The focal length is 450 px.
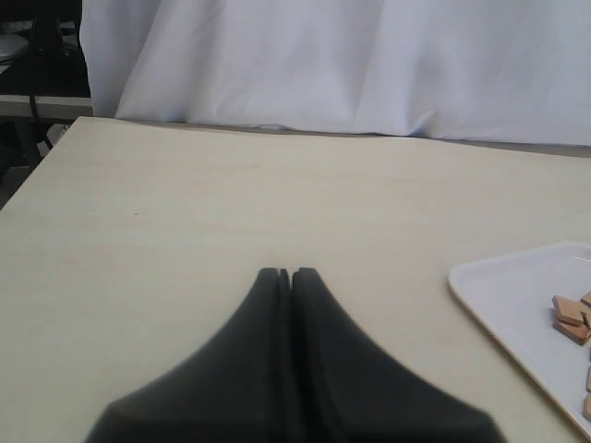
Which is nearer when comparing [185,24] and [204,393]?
[204,393]

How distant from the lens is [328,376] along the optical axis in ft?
0.219

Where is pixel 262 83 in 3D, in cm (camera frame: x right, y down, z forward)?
(-4.3, -16.3, 63.1)

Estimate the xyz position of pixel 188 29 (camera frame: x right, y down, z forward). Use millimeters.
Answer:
(-134, -221, 586)

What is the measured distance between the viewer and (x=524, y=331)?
37.2 centimetres

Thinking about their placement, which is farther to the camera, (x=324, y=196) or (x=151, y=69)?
(x=151, y=69)

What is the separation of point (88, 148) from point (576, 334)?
559 millimetres

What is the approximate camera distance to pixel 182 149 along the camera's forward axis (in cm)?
59.8

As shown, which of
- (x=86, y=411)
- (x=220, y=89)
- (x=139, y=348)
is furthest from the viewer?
(x=220, y=89)

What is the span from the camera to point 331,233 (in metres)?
0.466

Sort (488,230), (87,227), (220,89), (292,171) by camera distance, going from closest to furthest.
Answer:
(87,227) → (488,230) → (292,171) → (220,89)

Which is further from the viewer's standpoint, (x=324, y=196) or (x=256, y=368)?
(x=324, y=196)

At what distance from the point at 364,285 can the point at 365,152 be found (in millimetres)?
281

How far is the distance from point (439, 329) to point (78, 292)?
0.290 meters

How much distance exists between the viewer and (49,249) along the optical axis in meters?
0.409

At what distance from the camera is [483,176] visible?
24.02 inches

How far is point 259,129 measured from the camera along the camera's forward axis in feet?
2.226

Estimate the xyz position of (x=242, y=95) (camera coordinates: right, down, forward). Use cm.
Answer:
(-7.3, -14.9, 64.2)

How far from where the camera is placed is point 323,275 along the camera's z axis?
410 millimetres

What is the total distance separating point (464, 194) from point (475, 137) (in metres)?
0.181

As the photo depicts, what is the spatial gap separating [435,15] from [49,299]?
556 millimetres

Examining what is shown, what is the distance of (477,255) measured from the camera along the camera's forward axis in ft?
1.501

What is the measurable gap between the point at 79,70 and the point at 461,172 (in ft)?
2.070
